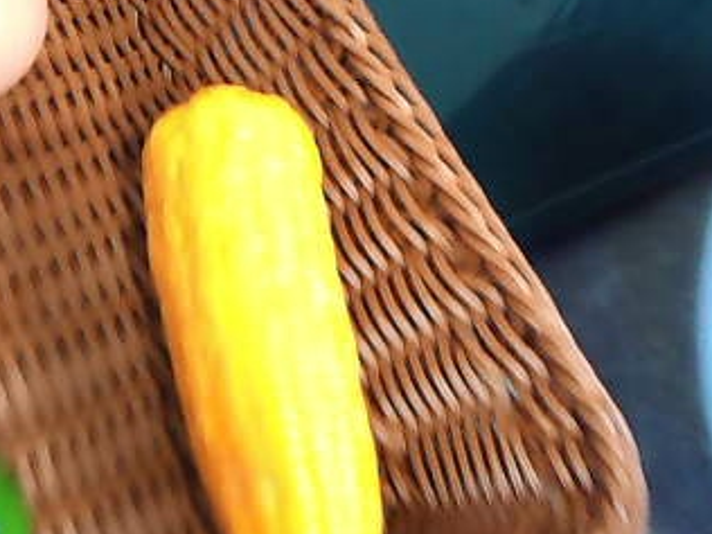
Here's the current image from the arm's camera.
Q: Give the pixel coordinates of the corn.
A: (260, 388)
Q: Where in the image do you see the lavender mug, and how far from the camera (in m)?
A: This image doesn't seem to have a lavender mug in it.
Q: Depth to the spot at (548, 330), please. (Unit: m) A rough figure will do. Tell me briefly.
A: The spot at (548, 330) sits about 0.26 m away.
